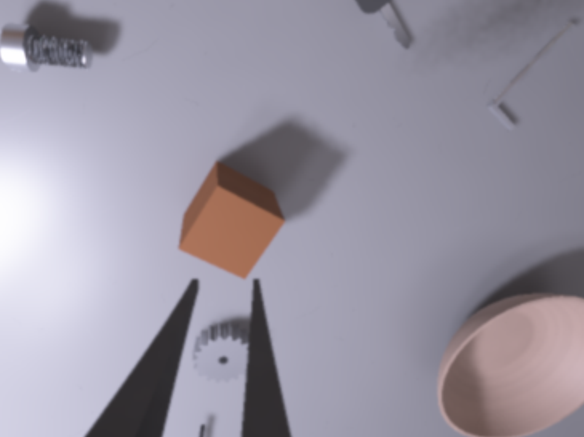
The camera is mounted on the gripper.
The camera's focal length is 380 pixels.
The z-distance from the camera to the gear at x=221, y=352 is 31.2 centimetres.
The distance between the lens and the bolt at x=40, y=50 is 18.8 centimetres.
Of the bowl at x=525, y=365 and the block at x=231, y=221, the camera is farther from the bowl.
